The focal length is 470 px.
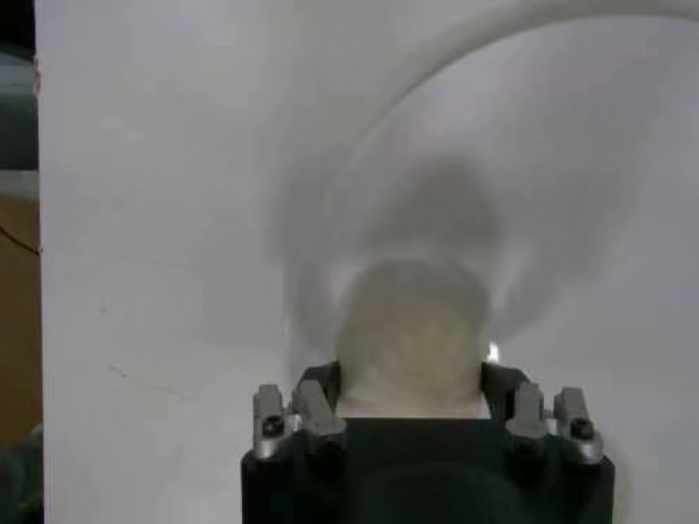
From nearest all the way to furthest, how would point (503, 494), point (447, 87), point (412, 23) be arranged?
1. point (503, 494)
2. point (447, 87)
3. point (412, 23)

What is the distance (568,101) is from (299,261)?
0.158m

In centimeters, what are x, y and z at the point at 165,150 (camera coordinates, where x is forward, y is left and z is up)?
(25.9, 9.8, 6.0)

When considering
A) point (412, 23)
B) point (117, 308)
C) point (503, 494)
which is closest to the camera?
point (503, 494)

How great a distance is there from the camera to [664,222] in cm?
22.5

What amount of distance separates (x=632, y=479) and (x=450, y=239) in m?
0.163

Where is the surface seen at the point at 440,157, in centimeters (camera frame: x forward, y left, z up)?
(22.7, -4.5, 5.1)

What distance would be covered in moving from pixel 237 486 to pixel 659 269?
0.258m

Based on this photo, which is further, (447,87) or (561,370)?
(561,370)

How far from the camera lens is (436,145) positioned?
22.5cm

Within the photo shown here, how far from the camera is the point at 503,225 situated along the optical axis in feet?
0.768

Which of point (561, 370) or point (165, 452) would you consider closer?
point (561, 370)

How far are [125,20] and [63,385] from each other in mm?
203

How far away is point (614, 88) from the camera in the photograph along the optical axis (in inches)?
8.45

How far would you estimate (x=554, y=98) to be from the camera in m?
0.218

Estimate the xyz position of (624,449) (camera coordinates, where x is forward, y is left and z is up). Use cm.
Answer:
(23.7, -14.8, -10.1)

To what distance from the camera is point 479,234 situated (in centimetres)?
23.6

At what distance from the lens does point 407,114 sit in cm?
21.9

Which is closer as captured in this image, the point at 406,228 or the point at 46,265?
the point at 406,228

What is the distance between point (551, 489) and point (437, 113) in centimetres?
16.5

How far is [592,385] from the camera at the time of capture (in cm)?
23.6

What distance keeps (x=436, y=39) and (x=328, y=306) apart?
0.485ft

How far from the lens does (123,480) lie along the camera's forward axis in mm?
276
